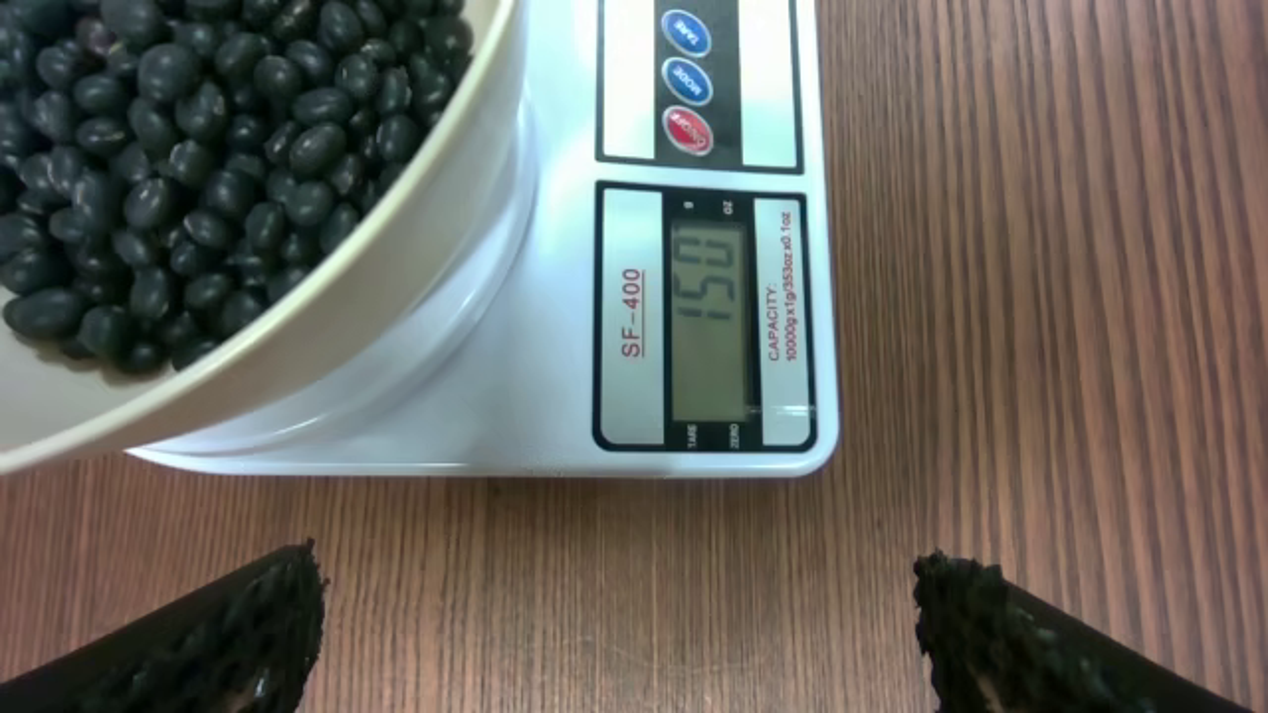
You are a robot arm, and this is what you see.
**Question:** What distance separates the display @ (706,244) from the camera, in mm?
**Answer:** 164 mm.

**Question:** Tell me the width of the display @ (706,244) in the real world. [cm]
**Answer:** 1.9 cm.

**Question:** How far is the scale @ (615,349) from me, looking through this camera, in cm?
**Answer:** 15.6 cm.

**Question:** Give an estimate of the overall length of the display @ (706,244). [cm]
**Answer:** 5.0 cm.

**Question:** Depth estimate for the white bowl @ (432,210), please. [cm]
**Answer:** 8.4 cm.

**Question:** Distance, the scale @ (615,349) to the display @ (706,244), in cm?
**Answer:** 3.6 cm.

